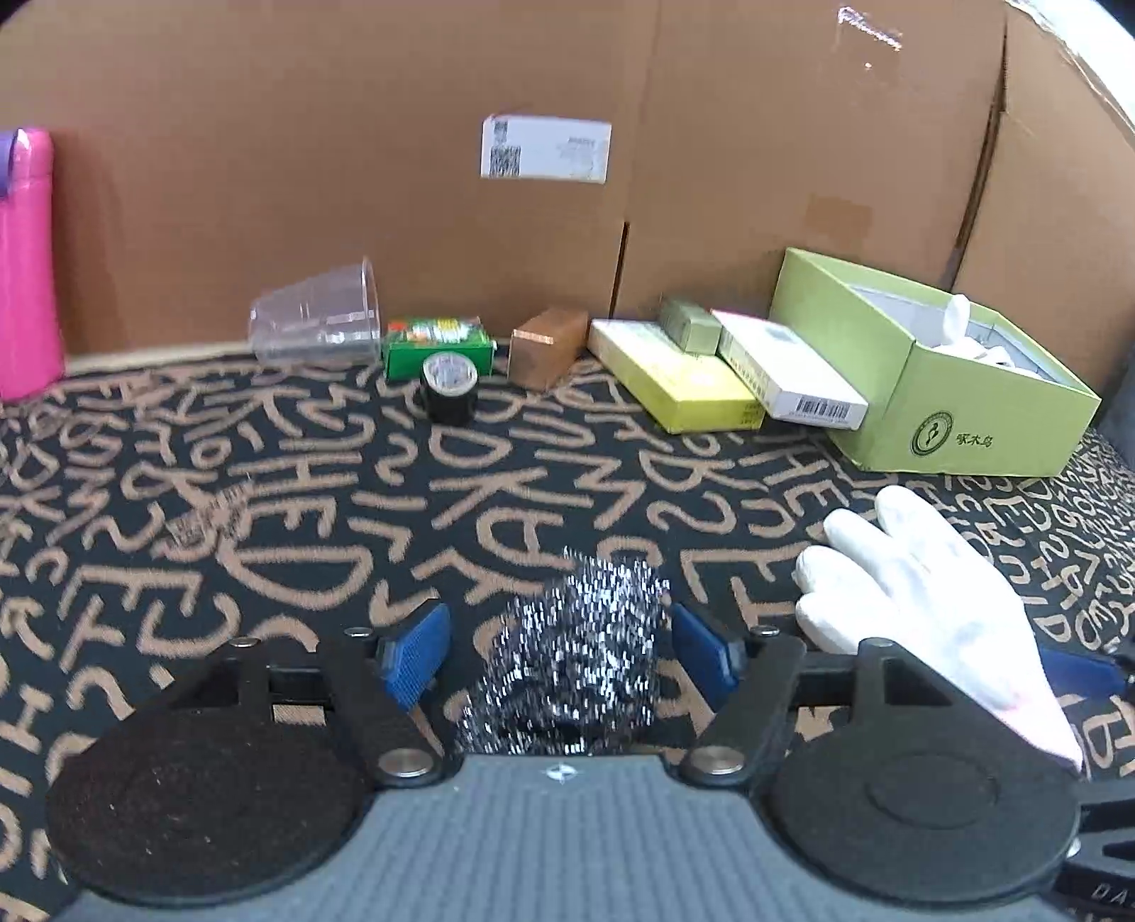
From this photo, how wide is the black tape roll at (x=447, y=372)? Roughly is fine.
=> Roughly 3 centimeters.
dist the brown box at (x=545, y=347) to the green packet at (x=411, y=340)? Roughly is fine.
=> Roughly 8 centimeters.
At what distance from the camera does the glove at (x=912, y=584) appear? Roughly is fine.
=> Roughly 16 centimeters.
